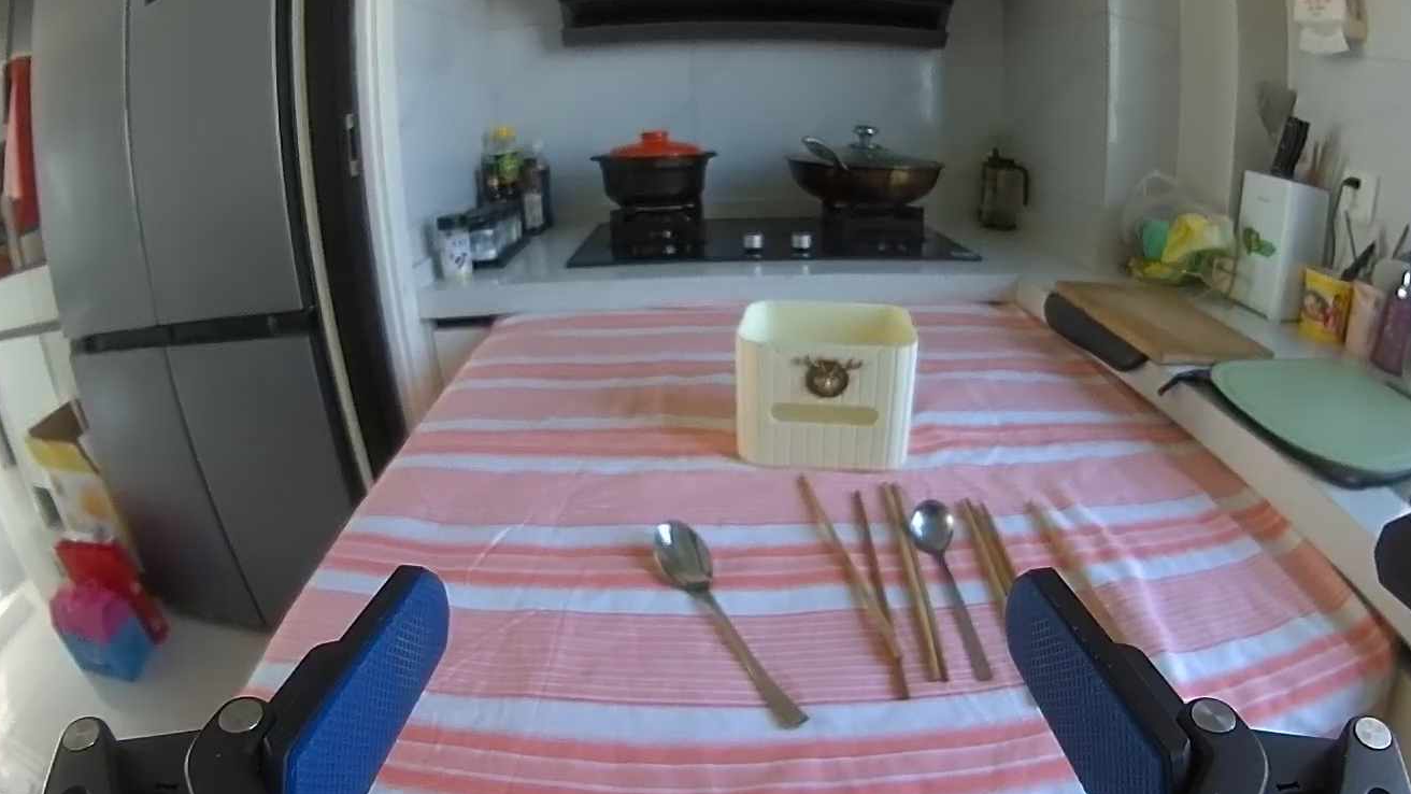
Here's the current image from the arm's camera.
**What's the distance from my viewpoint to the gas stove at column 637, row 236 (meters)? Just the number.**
1.240

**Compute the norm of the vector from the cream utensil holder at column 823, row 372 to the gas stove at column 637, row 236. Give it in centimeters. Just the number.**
76.8

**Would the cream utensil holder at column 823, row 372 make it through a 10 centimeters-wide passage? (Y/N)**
N.

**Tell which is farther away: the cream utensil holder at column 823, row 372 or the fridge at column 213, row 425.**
fridge

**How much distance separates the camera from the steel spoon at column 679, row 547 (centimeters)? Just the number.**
47.1

